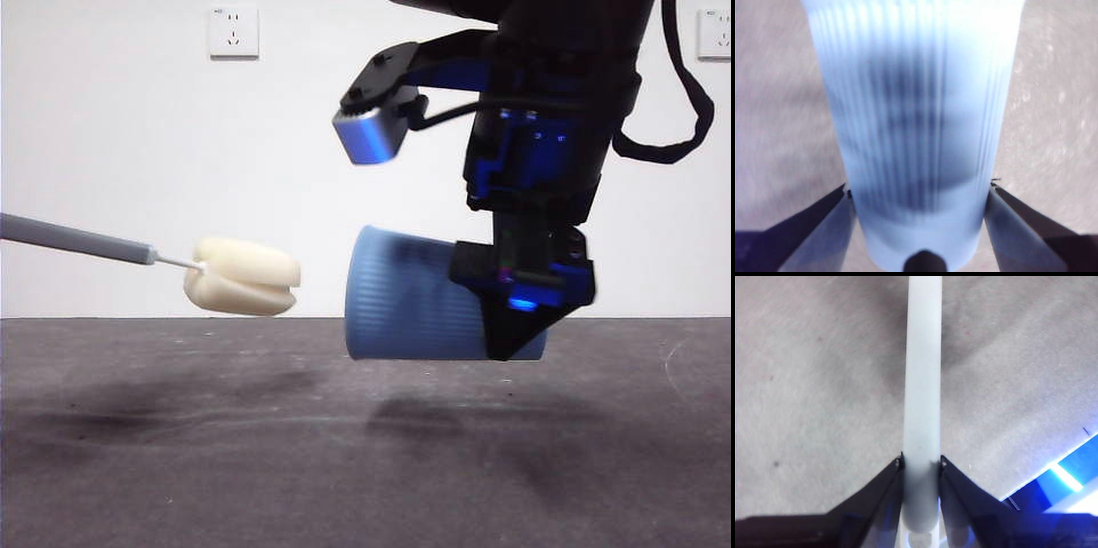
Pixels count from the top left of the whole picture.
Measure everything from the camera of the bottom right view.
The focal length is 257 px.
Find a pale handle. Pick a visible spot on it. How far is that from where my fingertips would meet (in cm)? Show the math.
Where the fingertips would meet: at (920, 464), depth ~ 13.3 cm
Pale handle: at (922, 372), depth ~ 11.7 cm
Forward = object depth - fingertip depth = 11.7 - 13.3 = -1.6 cm
Right of the fingertips ~ 0.1 cm
Down from the fingertips ~ -4.5 cm
Straight-line distance = sqrt(forward**2 + right**2 + down**2) = sqrt((-1.6)**2 + 0.1**2 + (-4.5)**2) = 4.8 cm
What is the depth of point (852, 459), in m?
0.28
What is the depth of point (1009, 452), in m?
0.24
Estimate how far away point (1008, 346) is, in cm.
24.1
